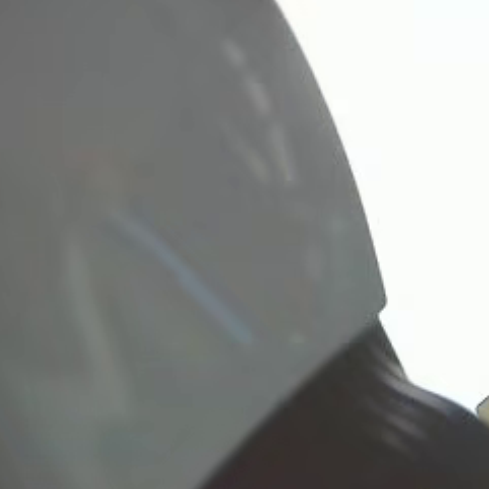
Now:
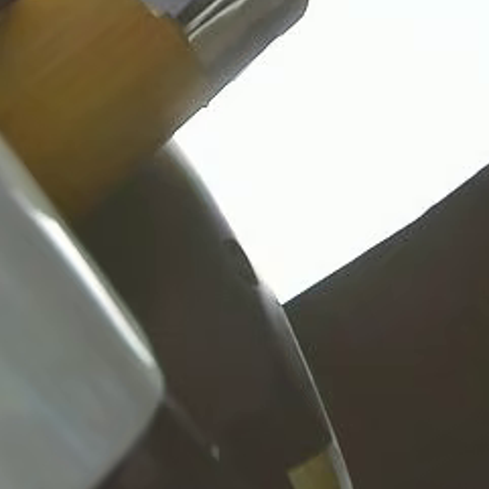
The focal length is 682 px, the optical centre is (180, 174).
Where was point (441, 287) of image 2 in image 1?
out of view
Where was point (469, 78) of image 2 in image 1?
out of view
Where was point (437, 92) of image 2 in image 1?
out of view
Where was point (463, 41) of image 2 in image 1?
out of view
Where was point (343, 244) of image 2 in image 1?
out of view
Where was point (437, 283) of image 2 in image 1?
out of view
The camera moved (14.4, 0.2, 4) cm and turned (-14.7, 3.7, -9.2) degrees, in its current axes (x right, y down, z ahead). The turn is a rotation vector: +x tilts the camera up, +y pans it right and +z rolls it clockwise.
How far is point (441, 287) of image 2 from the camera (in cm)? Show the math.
Same point in image 1: out of view, so can't triangulate
Depth by eye ≈ 175.3 cm
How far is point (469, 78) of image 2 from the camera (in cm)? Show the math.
Same point in image 1: out of view, so can't triangulate
Depth by eye ≈ 53.3 cm
